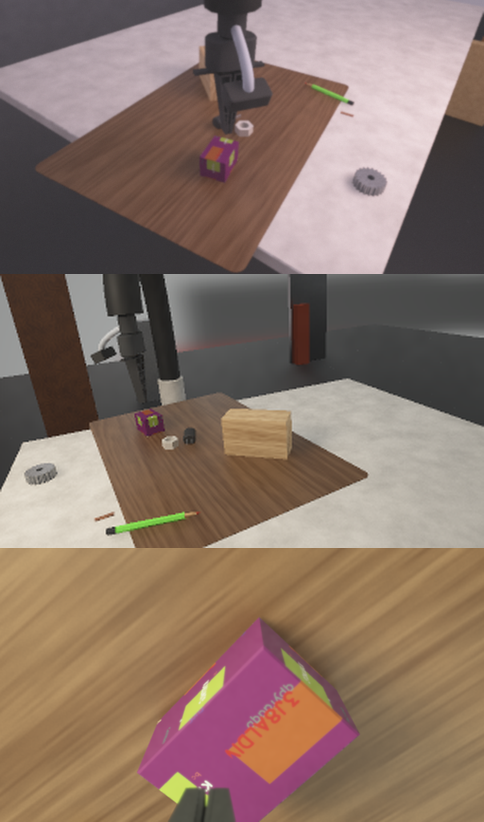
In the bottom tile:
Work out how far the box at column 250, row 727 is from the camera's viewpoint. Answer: 154 millimetres.
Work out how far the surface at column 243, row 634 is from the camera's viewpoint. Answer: 184 millimetres.
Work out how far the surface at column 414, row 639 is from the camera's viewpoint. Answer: 187 millimetres.
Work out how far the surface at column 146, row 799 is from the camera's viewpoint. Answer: 216 millimetres.
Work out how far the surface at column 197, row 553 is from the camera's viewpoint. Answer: 175 millimetres.
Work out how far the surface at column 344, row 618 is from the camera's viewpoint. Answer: 184 millimetres.
